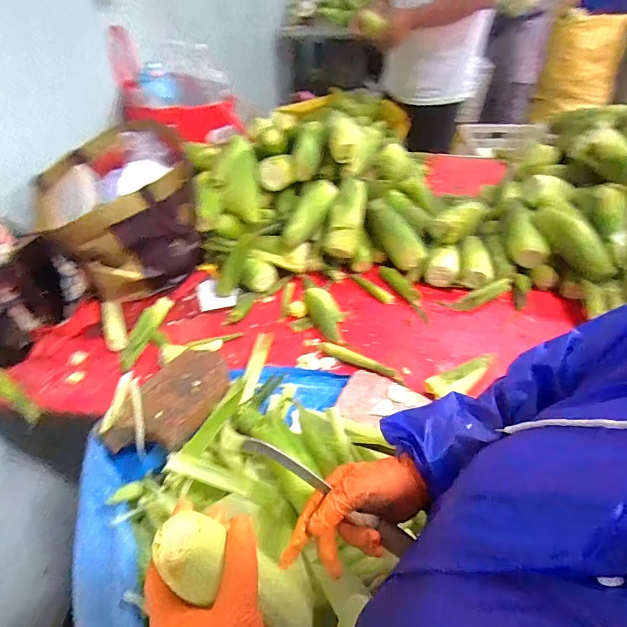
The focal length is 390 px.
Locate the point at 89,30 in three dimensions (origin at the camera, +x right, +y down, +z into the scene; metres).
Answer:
(-0.564, -0.712, 0.975)

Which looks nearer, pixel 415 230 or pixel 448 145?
pixel 415 230

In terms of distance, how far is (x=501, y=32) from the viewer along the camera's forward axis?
174.9 centimetres

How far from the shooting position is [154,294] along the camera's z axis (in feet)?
2.821

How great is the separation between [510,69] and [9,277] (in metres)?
2.380

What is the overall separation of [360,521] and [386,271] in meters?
0.619

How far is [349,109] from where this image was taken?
153.0cm

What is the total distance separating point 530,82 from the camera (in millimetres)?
2140

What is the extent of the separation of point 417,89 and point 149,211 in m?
1.183

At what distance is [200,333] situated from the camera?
0.822 m

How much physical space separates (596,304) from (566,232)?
0.636 feet

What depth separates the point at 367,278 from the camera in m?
0.910

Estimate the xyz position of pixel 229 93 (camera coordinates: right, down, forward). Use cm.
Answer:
(-25.1, -65.3, 115.0)

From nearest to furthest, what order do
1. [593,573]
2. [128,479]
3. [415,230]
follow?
1. [593,573]
2. [128,479]
3. [415,230]

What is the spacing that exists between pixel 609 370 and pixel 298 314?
0.604m

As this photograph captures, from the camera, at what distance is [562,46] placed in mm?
1971

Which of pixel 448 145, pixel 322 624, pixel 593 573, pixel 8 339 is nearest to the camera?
pixel 593 573

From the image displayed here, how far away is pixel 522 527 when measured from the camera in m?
0.209

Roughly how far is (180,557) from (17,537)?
838 millimetres

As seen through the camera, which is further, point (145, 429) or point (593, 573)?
point (145, 429)

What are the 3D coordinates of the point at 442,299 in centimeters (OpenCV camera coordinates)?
(28.5, -3.0, 85.6)

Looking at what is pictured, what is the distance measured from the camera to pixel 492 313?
83.8cm

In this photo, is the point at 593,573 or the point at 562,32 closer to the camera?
the point at 593,573
